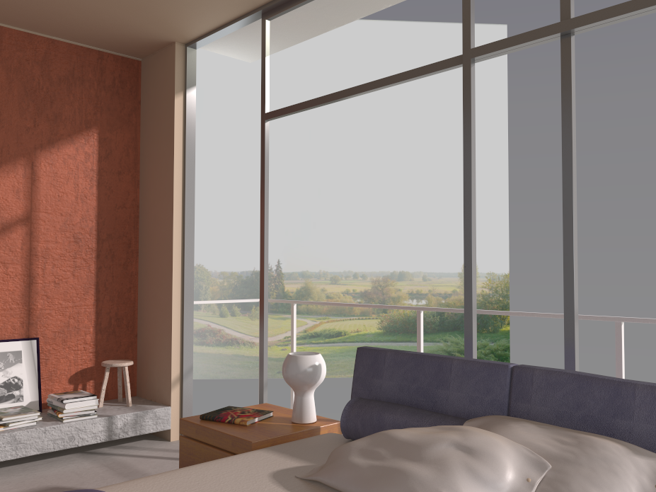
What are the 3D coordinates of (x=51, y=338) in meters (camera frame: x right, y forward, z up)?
(-2.13, 4.88, -0.72)

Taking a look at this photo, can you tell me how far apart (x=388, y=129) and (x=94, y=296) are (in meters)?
18.3

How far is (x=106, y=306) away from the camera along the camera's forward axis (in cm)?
518

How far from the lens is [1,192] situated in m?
4.67

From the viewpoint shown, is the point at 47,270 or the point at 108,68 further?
the point at 108,68

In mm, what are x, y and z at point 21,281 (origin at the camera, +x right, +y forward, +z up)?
(-2297, 4743, -265)

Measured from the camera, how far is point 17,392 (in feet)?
15.2

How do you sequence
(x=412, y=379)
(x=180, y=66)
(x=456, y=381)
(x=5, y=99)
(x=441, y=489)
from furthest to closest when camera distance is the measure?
(x=180, y=66) → (x=5, y=99) → (x=412, y=379) → (x=456, y=381) → (x=441, y=489)

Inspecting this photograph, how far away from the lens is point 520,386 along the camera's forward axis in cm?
237

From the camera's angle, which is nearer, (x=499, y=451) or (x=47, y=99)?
(x=499, y=451)

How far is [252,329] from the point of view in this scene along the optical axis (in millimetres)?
21734

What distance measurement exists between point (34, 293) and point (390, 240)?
17.9 metres

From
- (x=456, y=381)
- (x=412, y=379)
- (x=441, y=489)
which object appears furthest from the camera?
(x=412, y=379)

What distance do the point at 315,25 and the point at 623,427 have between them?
363 centimetres

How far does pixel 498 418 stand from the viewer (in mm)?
2267

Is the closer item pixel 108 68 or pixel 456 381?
pixel 456 381

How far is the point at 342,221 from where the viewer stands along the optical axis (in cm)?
2210

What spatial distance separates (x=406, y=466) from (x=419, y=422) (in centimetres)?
50

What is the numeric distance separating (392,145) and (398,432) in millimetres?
20659

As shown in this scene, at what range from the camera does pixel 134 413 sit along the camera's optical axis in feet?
15.4

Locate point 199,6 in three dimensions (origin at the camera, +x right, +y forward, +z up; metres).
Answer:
(-0.89, 4.38, 1.66)

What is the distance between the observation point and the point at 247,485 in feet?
7.23

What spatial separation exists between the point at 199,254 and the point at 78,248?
16875mm
